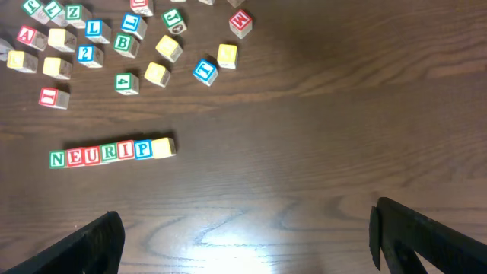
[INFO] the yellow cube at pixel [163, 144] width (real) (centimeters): 3.5
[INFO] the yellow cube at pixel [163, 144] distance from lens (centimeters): 41.2
